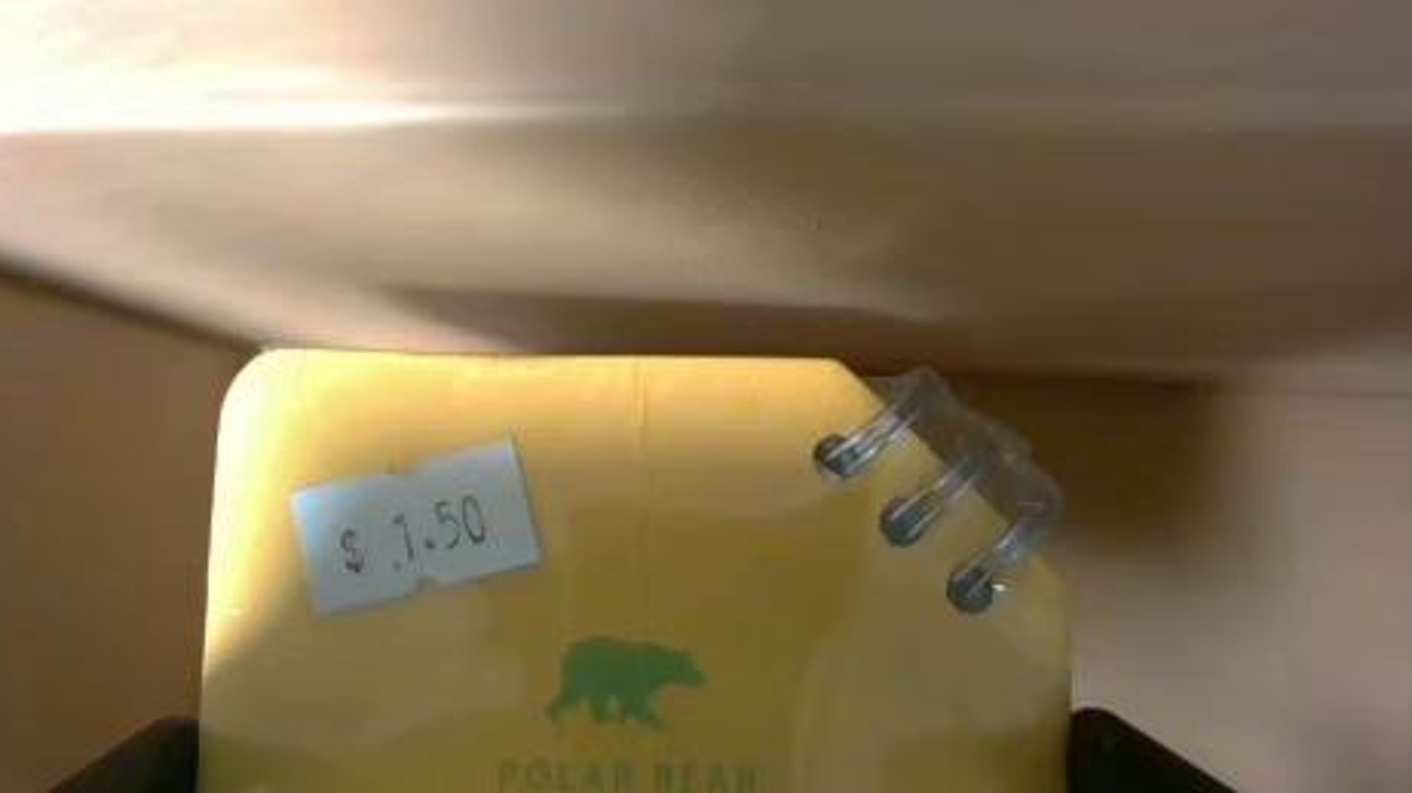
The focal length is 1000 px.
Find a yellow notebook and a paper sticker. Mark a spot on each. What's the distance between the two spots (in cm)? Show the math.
Yellow notebook: pixel (629, 745), depth ≈ 8.2 cm
Paper sticker: pixel (430, 525), depth ≈ 8.7 cm
Gap across the image ≈ 2.5 cm
Depth gap = 8.7 − 8.2 = 0.5 cm
Total distance = √(gap across the image² + depth gap²) = √(2.5² + 0.5²) = 2.5 cm
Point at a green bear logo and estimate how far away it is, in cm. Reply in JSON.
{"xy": [614, 668], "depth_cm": 8.4}
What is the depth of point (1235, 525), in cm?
14.4
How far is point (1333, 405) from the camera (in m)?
0.144
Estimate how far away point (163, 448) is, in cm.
15.1
